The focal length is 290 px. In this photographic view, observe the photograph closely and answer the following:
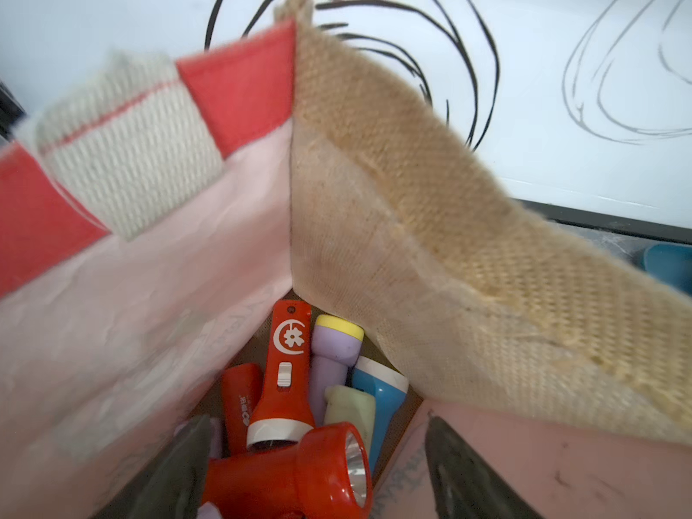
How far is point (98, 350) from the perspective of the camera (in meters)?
0.110

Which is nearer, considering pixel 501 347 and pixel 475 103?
pixel 501 347

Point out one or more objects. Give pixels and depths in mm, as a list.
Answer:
- red flashlight (292,476): 162 mm
- tote bag (444,202): 83 mm

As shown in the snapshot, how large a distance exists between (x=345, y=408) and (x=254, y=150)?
17.6 cm

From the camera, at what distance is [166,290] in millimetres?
119

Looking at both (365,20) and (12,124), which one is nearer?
(365,20)

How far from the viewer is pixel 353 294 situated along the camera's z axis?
0.608 feet

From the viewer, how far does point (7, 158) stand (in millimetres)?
55

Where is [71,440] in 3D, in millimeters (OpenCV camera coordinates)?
(-132, 81, 125)

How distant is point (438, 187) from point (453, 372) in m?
0.101

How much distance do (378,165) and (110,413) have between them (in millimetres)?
182

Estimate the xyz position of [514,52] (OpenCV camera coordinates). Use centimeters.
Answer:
(14.6, -17.0, 27.1)

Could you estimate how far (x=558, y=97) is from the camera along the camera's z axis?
30.2cm

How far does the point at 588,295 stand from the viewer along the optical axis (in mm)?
76

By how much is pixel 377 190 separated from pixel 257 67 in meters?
0.050

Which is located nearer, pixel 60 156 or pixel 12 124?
pixel 60 156

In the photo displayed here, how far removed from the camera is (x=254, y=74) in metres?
0.083

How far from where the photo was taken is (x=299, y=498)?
156mm
